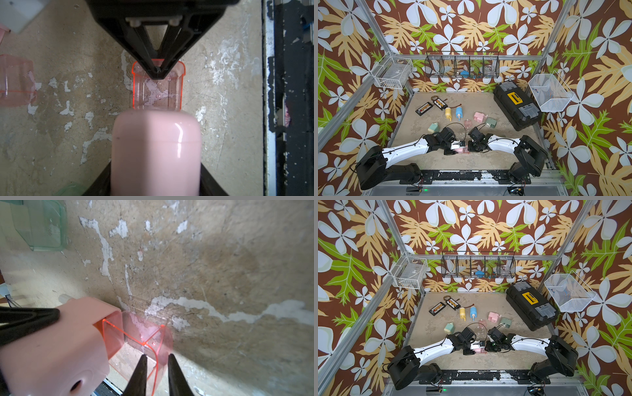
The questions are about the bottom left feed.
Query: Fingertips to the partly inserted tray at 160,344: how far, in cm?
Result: about 1.9 cm
